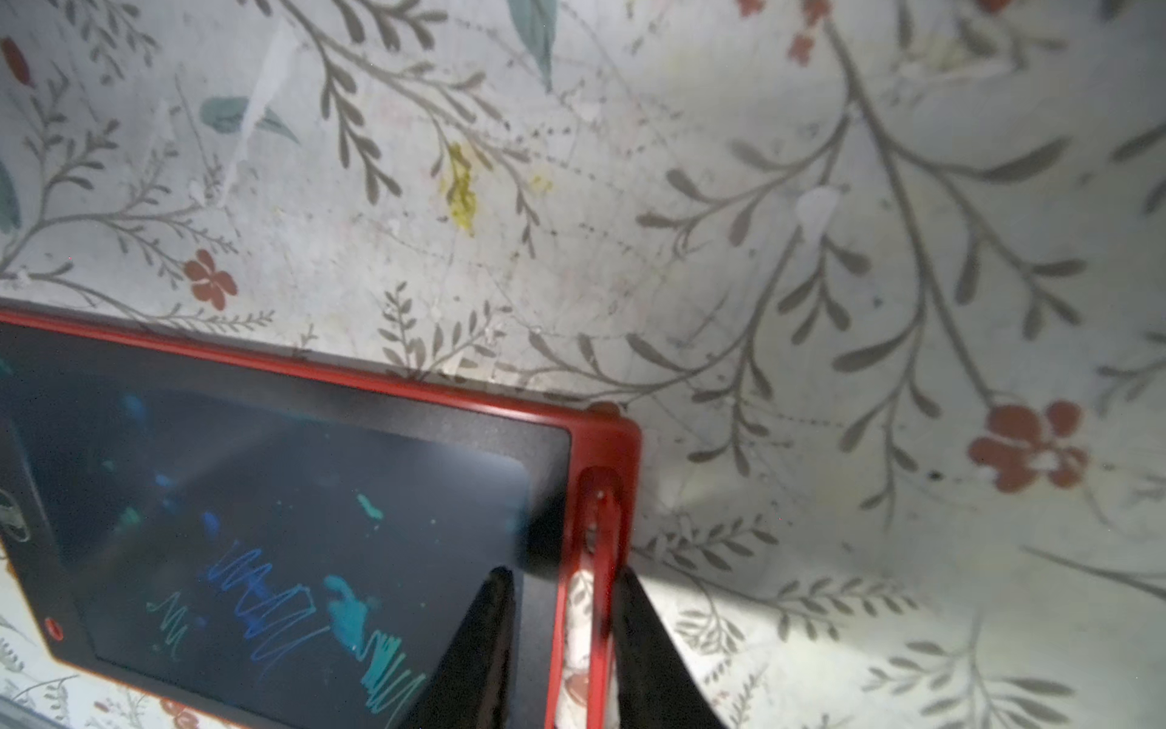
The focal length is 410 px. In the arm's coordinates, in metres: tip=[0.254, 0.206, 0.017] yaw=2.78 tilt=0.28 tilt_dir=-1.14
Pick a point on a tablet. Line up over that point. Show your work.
Tablet: pixel (265, 520)
Going straight down, the gripper lands at: (570, 578)
Gap right in the image ≈ -0.088 m
Gap up in the image ≈ 0.002 m
Image right, in the arm's axes = (cos(yaw), sin(yaw)) = (cos(2.78), sin(2.78)) = (-0.935, 0.354)
Image up, in the arm's axes = (-sin(yaw), cos(yaw)) = (-0.354, -0.935)
Move = gap right × image right + gap up × image up = -0.088 × (-0.935, 0.354) + 0.002 × (-0.354, -0.935) = (0.082, -0.033) m
Goal = tip + move = (0.254, 0.206) + (0.082, -0.033) = (0.336, 0.173) m
Length of the move = √(0.082² + (-0.033)²) = 0.088 m
Lined up before moving (within 0.02 m)? 0.088 ≥ 0.02, so no
